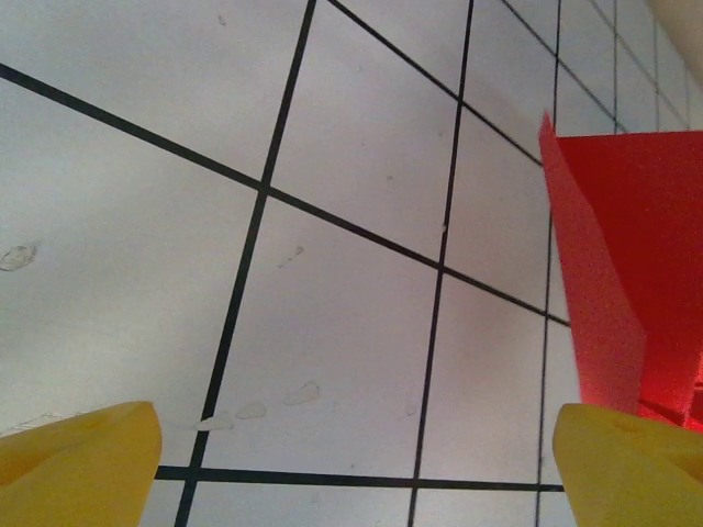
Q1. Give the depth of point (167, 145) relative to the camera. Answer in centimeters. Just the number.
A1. 14.4

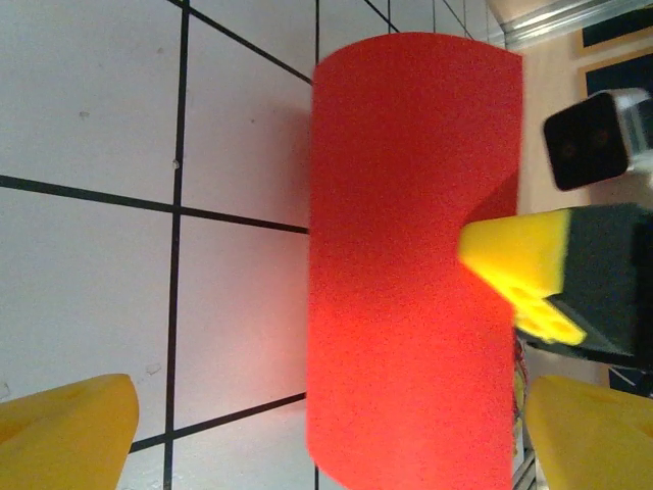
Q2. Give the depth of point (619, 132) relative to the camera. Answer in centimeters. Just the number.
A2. 18.7

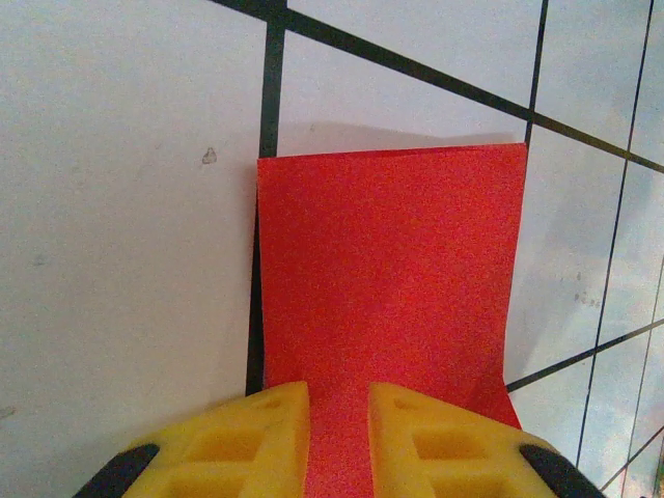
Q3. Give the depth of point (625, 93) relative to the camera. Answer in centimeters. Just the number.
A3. 18.8

